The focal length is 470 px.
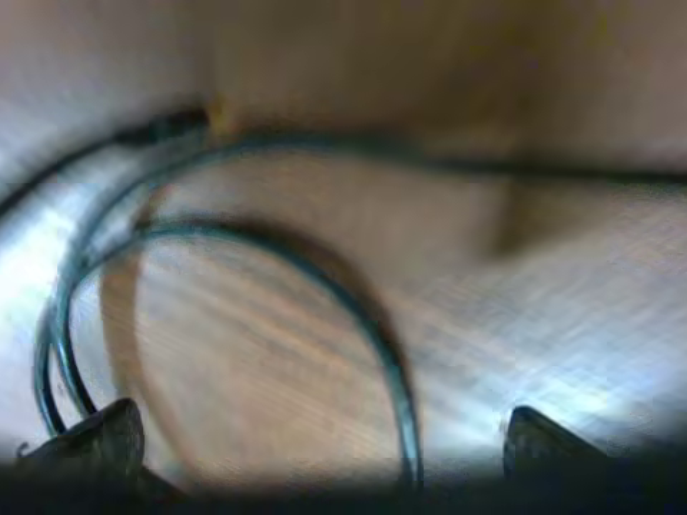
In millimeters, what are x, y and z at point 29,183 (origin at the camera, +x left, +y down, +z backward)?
(117, -27, -167)

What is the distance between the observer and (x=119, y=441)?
0.083 m

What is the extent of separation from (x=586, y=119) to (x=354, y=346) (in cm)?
8.9

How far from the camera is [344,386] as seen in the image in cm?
15.1

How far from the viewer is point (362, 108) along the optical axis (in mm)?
127

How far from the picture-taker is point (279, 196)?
141 mm

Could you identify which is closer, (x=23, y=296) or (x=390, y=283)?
(x=390, y=283)

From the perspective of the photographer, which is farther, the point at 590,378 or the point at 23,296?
the point at 23,296

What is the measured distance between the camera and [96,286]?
170 mm

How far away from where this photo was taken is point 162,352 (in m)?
0.169

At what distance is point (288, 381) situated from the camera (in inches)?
6.17

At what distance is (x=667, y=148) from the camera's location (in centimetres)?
11.1

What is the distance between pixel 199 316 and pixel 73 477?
0.093 m

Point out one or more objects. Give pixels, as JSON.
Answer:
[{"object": "cable", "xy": [295, 255]}]

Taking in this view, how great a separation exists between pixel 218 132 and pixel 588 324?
0.119 meters

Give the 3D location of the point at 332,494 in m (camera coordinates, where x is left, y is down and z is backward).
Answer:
(0.004, 0.084, -0.164)

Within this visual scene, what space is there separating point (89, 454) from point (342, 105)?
10.1 cm
